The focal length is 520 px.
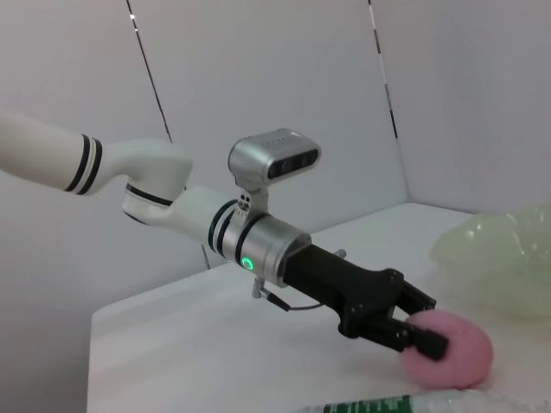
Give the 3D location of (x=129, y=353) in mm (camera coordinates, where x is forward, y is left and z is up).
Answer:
(644, 178, -180)

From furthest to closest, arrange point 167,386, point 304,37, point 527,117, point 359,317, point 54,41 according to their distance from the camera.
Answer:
point 304,37 > point 54,41 > point 527,117 > point 167,386 > point 359,317

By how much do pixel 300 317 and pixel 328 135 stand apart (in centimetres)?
42.6

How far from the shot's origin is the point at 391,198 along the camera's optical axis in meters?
1.007

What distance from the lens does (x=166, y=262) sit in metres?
0.892

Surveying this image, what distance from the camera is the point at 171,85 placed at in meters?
0.857

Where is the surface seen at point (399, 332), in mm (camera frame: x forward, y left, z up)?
(411, -97, -99)

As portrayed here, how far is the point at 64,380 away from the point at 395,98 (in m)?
0.741

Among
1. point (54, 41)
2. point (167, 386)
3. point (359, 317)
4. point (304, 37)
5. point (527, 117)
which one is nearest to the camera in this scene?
point (359, 317)

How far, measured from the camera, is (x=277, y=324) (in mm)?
616

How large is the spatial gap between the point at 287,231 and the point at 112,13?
527 millimetres

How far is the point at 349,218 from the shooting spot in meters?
0.990

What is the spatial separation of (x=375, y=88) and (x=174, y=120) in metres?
0.368

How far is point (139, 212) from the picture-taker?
1.801ft

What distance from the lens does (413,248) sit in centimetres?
75.8

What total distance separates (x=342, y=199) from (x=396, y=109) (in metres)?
0.191

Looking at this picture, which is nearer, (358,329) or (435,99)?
(358,329)

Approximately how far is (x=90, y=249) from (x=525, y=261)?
0.632m

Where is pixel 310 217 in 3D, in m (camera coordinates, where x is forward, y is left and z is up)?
(0.968, -0.066, -0.020)

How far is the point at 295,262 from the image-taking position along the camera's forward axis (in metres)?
0.461

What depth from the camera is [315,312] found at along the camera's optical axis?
0.622 metres

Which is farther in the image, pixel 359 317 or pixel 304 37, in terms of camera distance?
pixel 304 37
